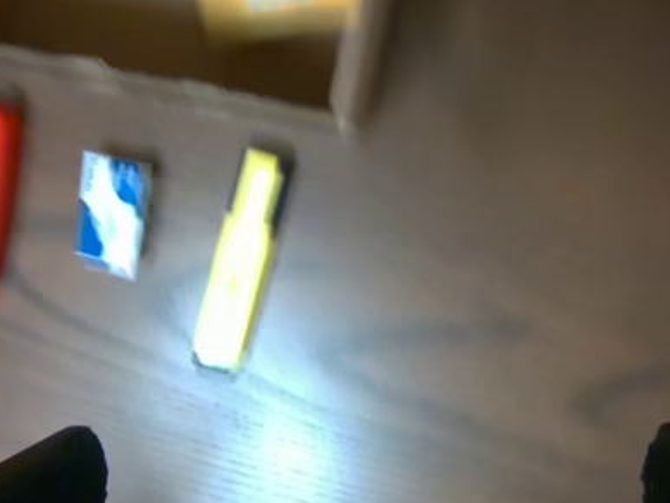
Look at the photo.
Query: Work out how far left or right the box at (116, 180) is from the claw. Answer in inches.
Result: Left by 4.9 in
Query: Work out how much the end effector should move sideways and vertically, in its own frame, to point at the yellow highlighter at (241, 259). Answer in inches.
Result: Left by 2.5 in, then down by 1.6 in
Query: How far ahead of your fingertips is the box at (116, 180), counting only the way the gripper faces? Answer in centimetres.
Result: 18.9 cm
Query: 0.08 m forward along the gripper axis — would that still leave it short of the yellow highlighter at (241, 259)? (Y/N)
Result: Y
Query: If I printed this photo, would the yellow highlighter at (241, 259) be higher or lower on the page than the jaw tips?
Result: Higher
